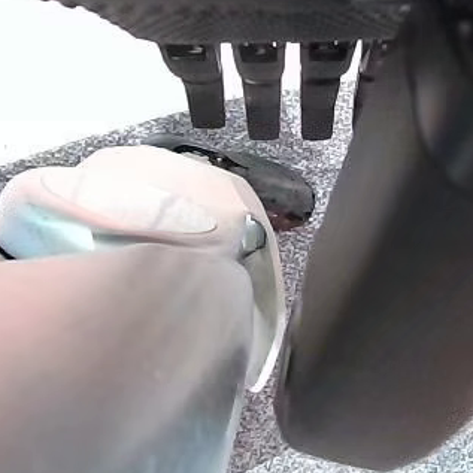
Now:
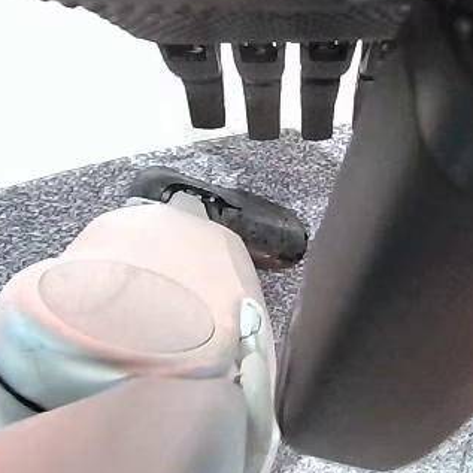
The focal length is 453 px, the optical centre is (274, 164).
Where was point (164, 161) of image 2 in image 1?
[169, 130]
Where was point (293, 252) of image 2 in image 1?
[301, 211]
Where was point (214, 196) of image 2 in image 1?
[221, 156]
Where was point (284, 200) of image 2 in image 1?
[289, 160]
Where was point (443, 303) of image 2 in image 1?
on the gripper
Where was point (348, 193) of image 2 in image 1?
on the gripper
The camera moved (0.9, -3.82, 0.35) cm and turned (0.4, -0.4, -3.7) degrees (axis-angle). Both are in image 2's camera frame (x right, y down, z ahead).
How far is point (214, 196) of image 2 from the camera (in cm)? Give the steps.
Same point in image 1: (221, 156)
Lens distortion: small
Corrected for the turn = (221, 156) rotated by (-0.4, 0.4, 3.7) degrees = (225, 156)
Disparity in y = 156 − 196 = -40 px
Pixels from centre = 156 − 164 = -8 px
Depth = (focal length × move down − pixels from centre × move ahead) / disparity = (453 × (-3.82) − (-8) × 0.35) / (-40) = (-1730.46 − (-2.8)) / (-40) = -1727.66 / (-40) = 43.2 cm
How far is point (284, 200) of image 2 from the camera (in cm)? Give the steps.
Same point in image 1: (289, 160)
Lens distortion: small
Corrected for the turn = (289, 160) rotated by (-0.4, 0.4, 3.7) degrees = (292, 164)
Disparity in y = 164 − 200 = -36 px
Pixels from centre = 164 − 164 = 0 px
Depth = (focal length × move down − pixels from centre × move ahead) / disparity = (453 × (-3.82) − 0 × 0.35) / (-36) = (-1730.46 − 0) / (-36) = -1730.46 / (-36) = 48.1 cm
